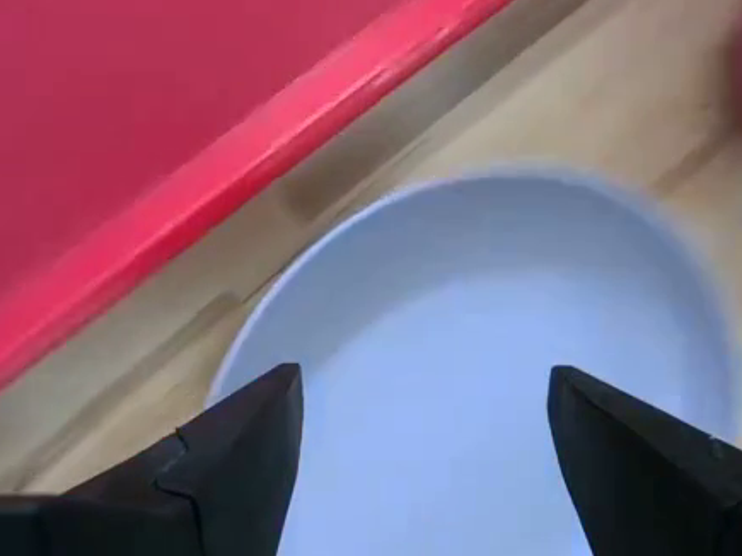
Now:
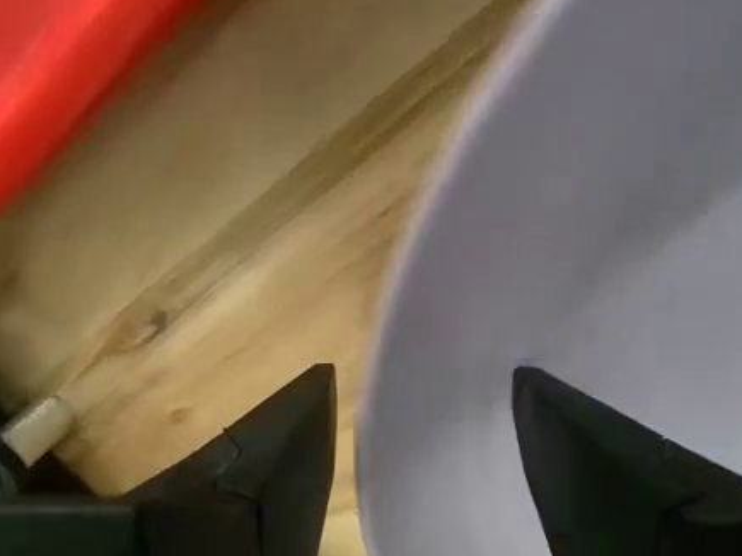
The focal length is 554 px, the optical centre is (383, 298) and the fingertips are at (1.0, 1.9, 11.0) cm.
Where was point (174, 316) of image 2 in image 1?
[35, 473]
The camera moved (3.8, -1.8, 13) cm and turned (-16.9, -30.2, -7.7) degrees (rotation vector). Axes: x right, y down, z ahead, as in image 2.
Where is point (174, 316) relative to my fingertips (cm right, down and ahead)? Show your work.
Same point in image 1: (35, 473)
Lens distortion: small
Corrected for the turn = (35, 473) rotated by (16.9, 30.2, 7.7) degrees = (364, 267)
Shift in x = 364 − 174 = 190 px
Pixels from centre = 364 − 383 = -19 px
Depth = (focal length × move right − pixels from centre × move ahead) ÷ shift = (554 × 3.8 − (-19) × 13) ÷ 190 = (2105.2 − (-247)) ÷ 190 = 2352.2 ÷ 190 = 12.4 cm
Right of the camera = (x − centre x) × depth ÷ focal length = (174 − 383) × 12.4 ÷ 554 = -4.7 cm
Down from the camera = (y − centre y) × depth ÷ focal length = (316 − 298) × 12.4 ÷ 554 = 0.4 cm
From the fingertips = (right, down, depth) − fingertips = (-4.7, 0.4, 12.4) − (1.0, 1.9, 11.0) = (-5.7, -1.5, 1.4) cm
Between the fingers? no
